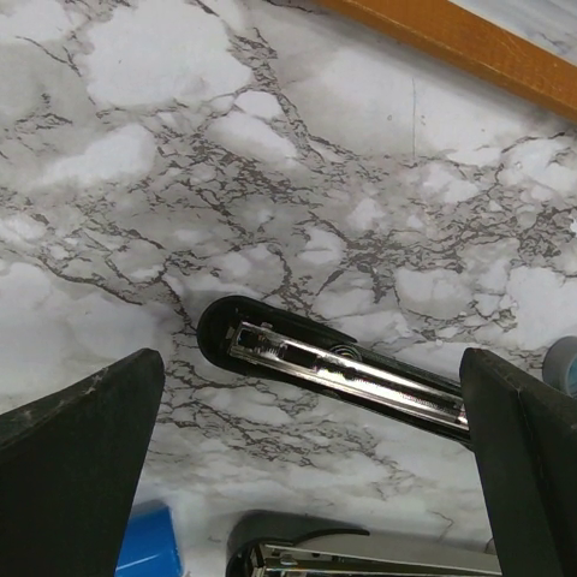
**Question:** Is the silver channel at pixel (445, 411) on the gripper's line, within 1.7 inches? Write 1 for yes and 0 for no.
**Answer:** 0

